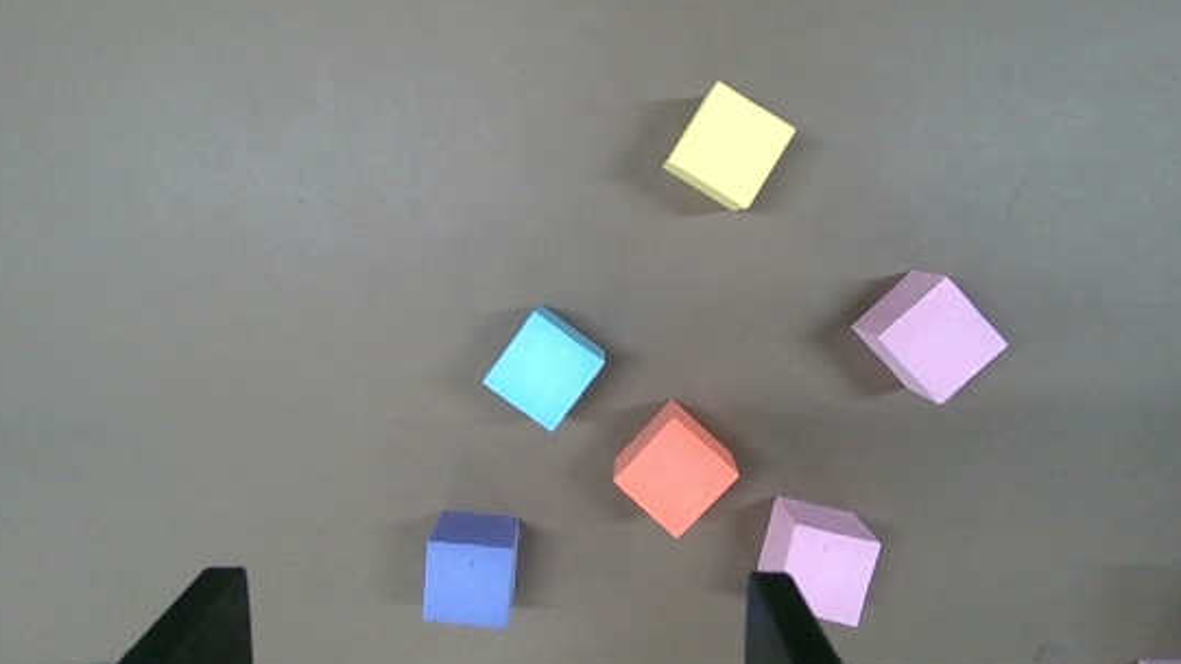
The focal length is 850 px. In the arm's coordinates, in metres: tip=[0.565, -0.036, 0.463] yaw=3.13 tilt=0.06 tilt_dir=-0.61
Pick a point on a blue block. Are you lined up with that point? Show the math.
Blue block: pixel (551, 361)
Where the gripper would land: (568, 360)
Gap right in the image ≈ -0.012 m
Gap up in the image ≈ 0.000 m
Image right, in the arm's axes = (cos(yaw), sin(yaw)) = (cos(3.13), sin(3.13)) = (-1.000, 0.012)
Image up, in the arm's axes = (-sin(yaw), cos(yaw)) = (-0.012, -1.000)
Move = gap right × image right + gap up × image up = -0.012 × (-1.000, 0.012) + 0.000 × (-0.012, -1.000) = (0.012, 0.000) m
Target = tip + move = (0.565, -0.036) + (0.012, 0.000) = (0.577, -0.036) m
Length of the move = √(0.012² + 0.000²) = 0.012 m
Lined up (within 0.02 m)? 0.012 < 0.02, so yes
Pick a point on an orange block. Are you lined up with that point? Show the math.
Orange block: pixel (677, 470)
Where the gripper would land: (568, 360)
Gap right in the image ≈ 0.072 m
Gap up in the image ≈ -0.076 m
Image right, in the arm's axes = (cos(yaw), sin(yaw)) = (cos(3.13), sin(3.13)) = (-1.000, 0.012)
Image up, in the arm's axes = (-sin(yaw), cos(yaw)) = (-0.012, -1.000)
Move = gap right × image right + gap up × image up = 0.072 × (-1.000, 0.012) + (-0.076) × (-0.012, -1.000) = (-0.071, 0.077) m
Target = tip + move = (0.565, -0.036) + (-0.071, 0.077) = (0.494, 0.041) m
Length of the move = √((-0.071)² + 0.077²) = 0.105 m
Lined up (within 0.02 m)? 0.105 ≥ 0.02, so no
